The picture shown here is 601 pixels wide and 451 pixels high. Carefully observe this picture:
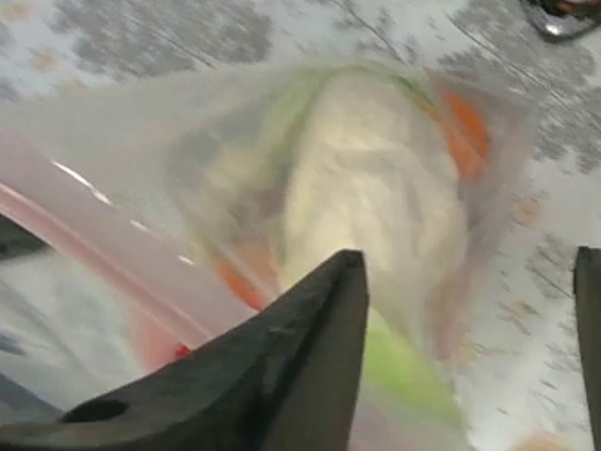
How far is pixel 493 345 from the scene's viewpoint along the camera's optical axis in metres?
0.424

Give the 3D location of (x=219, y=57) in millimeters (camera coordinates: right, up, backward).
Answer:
(-48, 106, -507)

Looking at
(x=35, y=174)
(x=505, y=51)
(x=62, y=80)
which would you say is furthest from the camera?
(x=62, y=80)

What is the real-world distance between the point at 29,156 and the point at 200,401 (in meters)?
0.095

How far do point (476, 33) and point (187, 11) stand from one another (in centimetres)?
18.9

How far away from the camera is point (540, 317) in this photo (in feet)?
1.372

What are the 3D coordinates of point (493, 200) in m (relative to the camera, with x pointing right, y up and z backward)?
(0.108, 0.014, -0.431)

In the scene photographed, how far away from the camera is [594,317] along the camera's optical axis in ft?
0.391

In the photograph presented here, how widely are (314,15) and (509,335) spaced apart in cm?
23.0

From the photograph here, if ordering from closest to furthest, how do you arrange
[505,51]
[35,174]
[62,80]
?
[35,174]
[505,51]
[62,80]

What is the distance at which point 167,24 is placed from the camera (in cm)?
52.4

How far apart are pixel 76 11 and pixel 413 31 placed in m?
0.227

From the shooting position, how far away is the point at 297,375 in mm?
98

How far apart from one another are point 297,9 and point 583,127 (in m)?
0.194

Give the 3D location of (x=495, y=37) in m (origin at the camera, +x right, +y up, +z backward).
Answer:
(0.115, 0.113, -0.450)

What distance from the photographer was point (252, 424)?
81 millimetres

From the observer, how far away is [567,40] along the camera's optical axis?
1.359ft

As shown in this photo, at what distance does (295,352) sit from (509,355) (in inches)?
13.69

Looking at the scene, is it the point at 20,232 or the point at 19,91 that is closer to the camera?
the point at 20,232

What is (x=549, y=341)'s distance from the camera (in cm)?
41.5

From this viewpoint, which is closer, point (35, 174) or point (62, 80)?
point (35, 174)

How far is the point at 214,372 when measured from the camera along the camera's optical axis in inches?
3.62

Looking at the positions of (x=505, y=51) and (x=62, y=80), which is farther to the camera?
(x=62, y=80)
